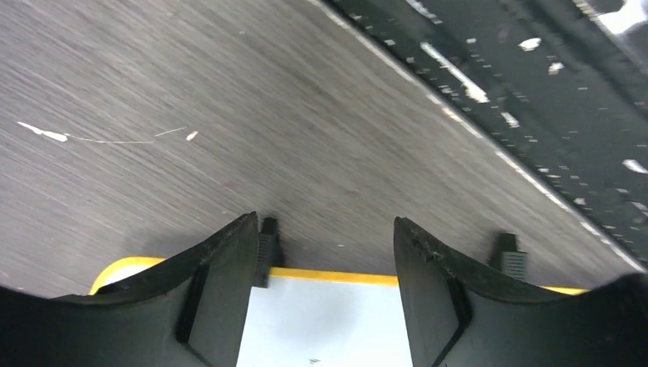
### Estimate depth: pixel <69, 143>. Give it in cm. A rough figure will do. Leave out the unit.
21

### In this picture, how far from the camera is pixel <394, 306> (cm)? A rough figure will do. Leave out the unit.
24

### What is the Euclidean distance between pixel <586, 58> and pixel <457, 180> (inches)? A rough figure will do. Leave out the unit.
3

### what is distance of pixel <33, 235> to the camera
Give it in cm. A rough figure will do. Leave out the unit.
26

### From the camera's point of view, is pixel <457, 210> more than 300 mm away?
No

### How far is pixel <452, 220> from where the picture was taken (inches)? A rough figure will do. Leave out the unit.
8

